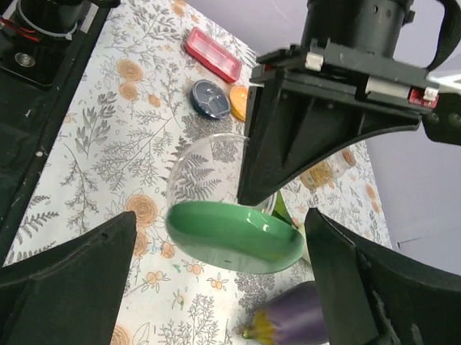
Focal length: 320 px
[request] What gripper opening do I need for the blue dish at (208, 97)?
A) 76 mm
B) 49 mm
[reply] A)
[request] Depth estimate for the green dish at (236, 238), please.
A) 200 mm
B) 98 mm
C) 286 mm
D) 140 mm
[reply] D)
